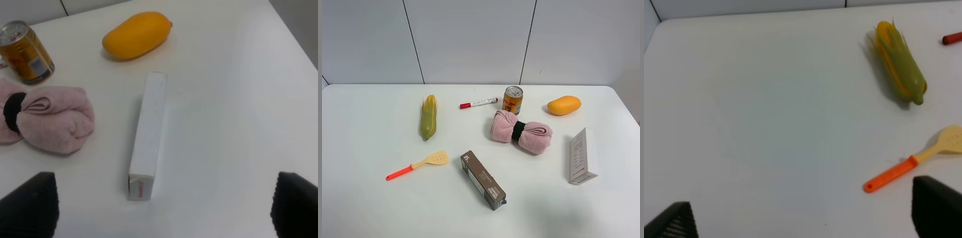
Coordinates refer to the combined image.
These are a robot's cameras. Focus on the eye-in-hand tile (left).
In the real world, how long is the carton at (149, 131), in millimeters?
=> About 169 millimeters.
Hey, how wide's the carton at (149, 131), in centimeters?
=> Close to 2.9 centimeters.
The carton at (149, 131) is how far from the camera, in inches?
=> It's roughly 14.2 inches from the lens.
